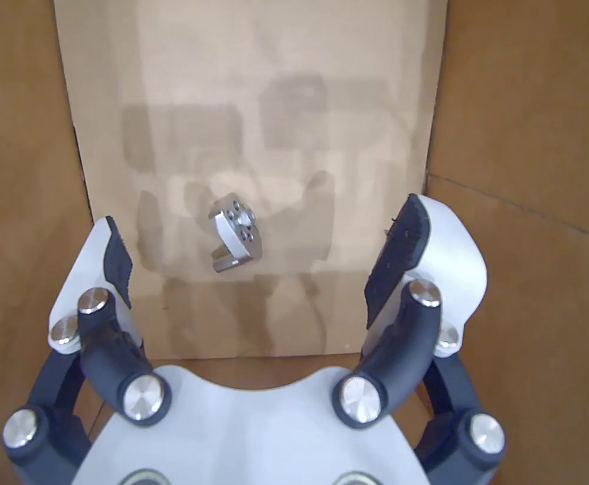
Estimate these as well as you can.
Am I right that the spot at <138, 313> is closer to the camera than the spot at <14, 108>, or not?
No
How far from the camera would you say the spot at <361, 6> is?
Approx. 13.9 cm
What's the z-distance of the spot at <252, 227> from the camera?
Approx. 17.7 cm
